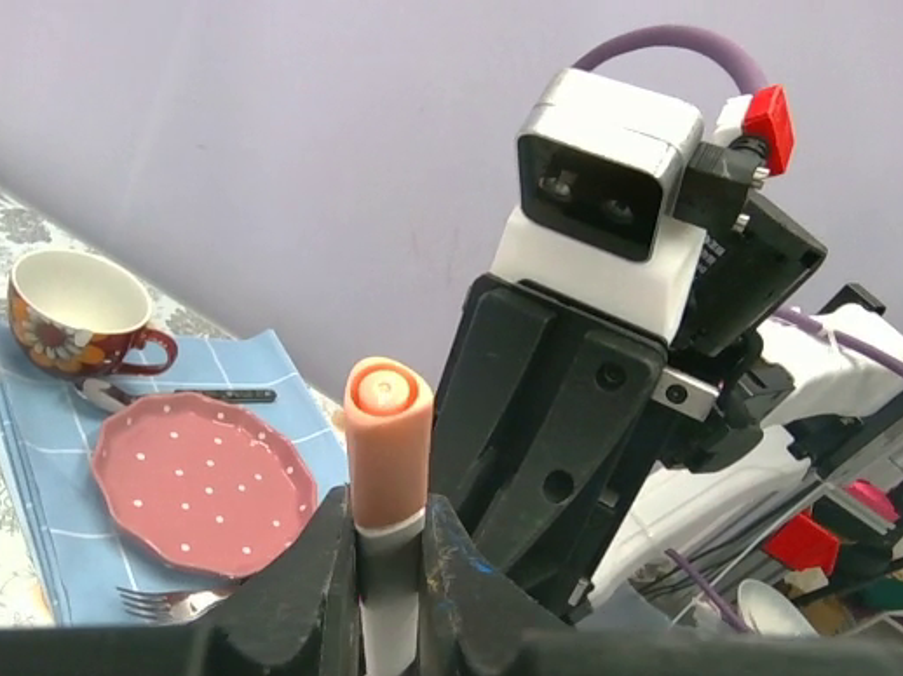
What distance lies between the pen near column 387, row 399 and the tips of the gripper? No need to be exact.
about 5 centimeters
